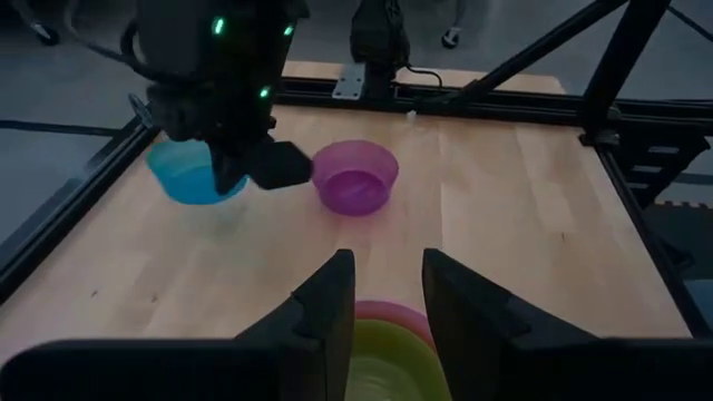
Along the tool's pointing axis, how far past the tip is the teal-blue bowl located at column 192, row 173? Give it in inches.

roughly 11.9 in

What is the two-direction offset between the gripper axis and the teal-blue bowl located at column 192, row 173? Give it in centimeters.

20.3 cm to the left, then 5.2 cm down

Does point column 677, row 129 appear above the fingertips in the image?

yes

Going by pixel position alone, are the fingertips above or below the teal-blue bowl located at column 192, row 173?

below

